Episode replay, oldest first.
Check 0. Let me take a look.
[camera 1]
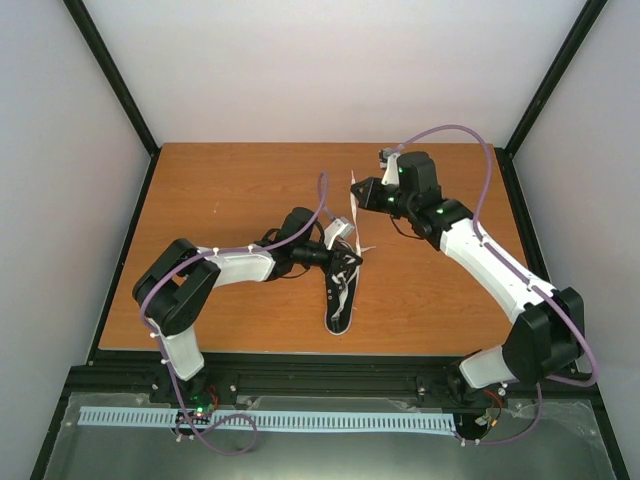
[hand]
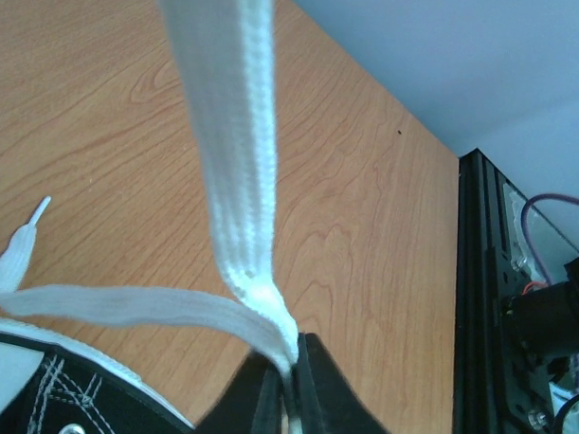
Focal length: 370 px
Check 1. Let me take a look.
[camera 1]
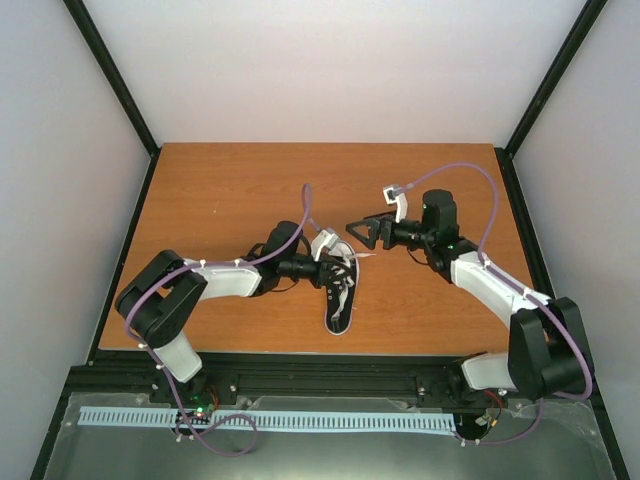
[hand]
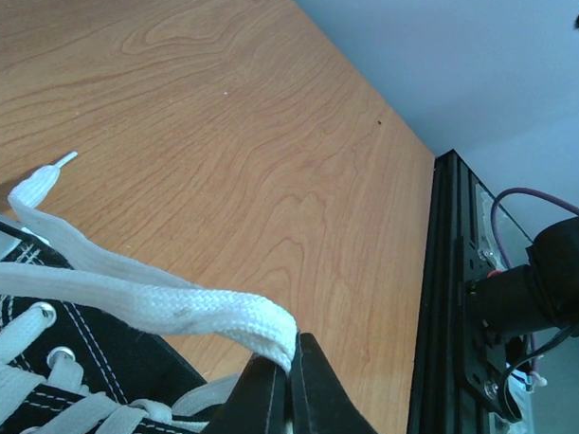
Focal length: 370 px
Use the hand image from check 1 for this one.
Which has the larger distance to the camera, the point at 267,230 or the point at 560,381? the point at 560,381
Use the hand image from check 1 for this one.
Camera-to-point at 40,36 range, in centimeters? 22.0 centimeters
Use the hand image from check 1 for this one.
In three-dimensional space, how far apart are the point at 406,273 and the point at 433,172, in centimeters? 25.3 centimeters
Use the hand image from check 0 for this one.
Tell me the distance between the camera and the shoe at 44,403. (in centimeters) 11.6 centimeters
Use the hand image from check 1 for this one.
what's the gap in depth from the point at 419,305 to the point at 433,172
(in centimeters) 21.2 centimeters
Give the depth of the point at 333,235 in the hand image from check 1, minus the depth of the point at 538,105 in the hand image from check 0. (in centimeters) -22.0 centimeters
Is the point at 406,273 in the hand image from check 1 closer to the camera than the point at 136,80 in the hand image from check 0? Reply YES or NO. NO
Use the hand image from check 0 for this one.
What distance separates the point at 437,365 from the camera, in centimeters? 29.0 centimeters
